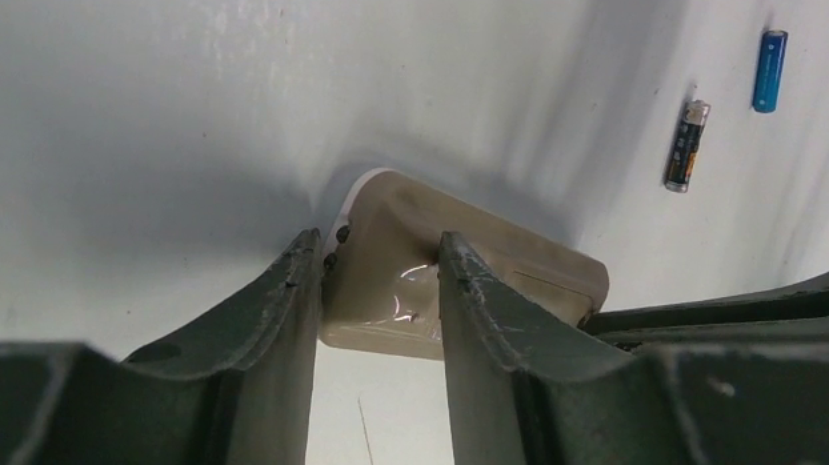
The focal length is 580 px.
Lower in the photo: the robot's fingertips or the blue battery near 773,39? the robot's fingertips
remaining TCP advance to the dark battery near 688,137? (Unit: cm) around 9.8 cm
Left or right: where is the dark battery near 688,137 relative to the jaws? right
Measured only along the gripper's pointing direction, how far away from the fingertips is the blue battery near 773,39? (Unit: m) around 0.154 m
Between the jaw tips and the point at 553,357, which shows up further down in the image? the point at 553,357
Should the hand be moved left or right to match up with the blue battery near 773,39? right
